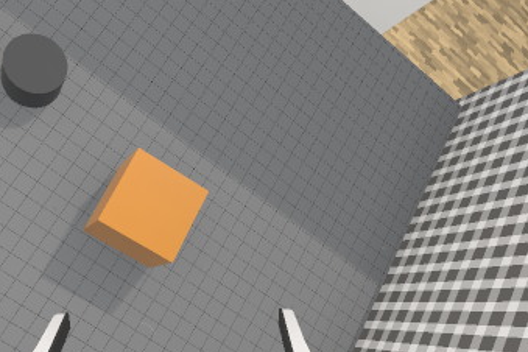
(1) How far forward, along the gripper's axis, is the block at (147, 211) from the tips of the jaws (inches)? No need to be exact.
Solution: 4 inches
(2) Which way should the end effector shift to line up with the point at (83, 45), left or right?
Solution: left
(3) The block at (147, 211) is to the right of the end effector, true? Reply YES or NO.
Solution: NO
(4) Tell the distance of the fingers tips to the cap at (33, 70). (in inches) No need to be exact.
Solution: 7 inches
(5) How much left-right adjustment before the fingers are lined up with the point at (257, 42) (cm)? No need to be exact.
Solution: 4 centimeters right
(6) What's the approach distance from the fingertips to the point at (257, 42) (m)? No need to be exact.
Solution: 0.23 meters
